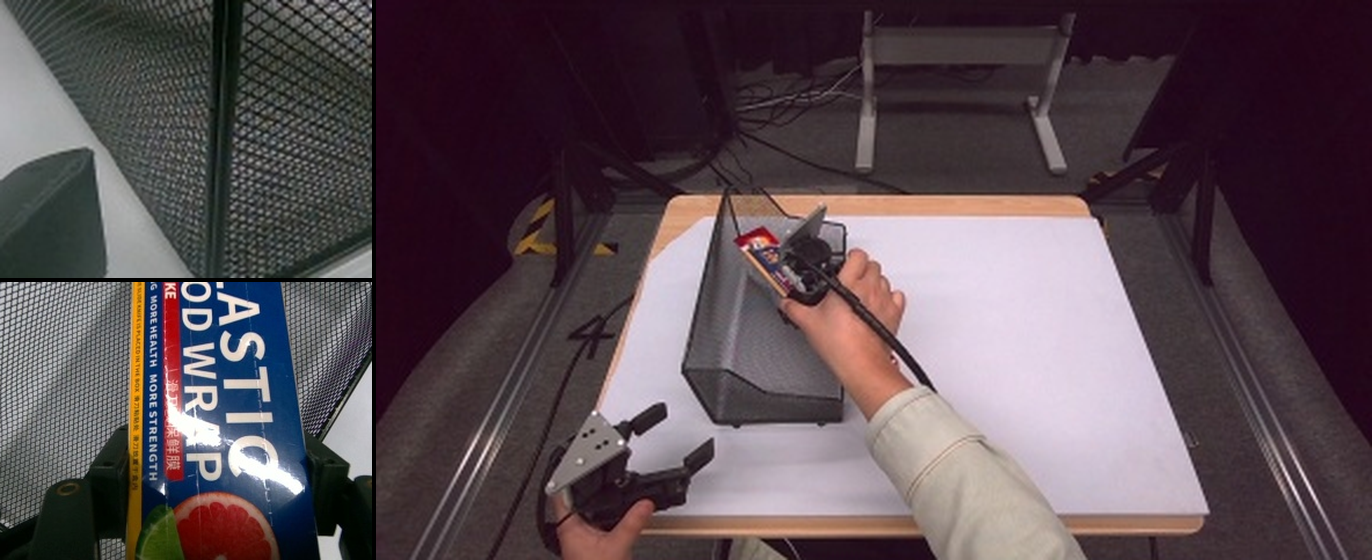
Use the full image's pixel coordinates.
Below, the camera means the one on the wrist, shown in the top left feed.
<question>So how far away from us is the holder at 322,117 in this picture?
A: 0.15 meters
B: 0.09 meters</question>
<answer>A</answer>
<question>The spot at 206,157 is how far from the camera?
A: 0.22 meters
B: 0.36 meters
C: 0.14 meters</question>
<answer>C</answer>
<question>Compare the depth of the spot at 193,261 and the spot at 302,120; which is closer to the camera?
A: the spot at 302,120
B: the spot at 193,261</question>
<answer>A</answer>
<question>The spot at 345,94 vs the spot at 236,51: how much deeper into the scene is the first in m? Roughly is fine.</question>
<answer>0.03 meters</answer>
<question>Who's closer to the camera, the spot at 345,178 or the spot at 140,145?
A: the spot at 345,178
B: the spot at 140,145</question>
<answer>A</answer>
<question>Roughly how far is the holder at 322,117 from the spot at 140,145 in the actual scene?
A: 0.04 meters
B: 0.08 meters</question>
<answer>B</answer>
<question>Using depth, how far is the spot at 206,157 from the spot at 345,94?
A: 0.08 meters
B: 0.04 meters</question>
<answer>B</answer>
